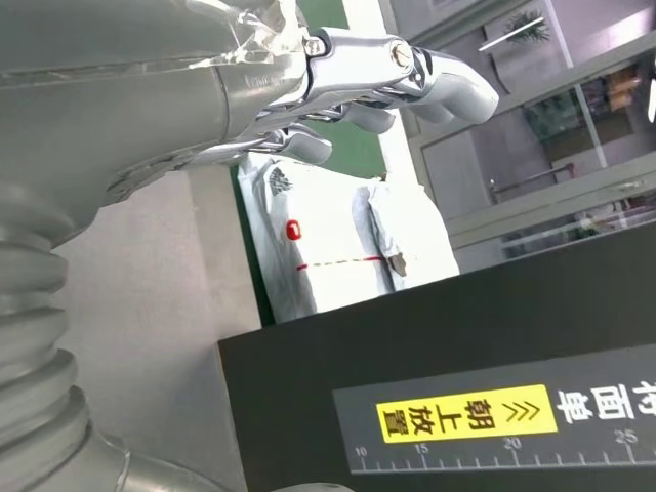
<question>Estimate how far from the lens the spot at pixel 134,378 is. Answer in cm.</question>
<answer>25.3 cm</answer>
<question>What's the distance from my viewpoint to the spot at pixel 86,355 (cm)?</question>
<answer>23.7 cm</answer>
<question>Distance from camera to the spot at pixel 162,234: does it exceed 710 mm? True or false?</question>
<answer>false</answer>
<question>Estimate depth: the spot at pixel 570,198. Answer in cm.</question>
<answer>210.2 cm</answer>
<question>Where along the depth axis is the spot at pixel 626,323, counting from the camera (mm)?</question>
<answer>163 mm</answer>
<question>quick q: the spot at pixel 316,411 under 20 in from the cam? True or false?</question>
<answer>true</answer>
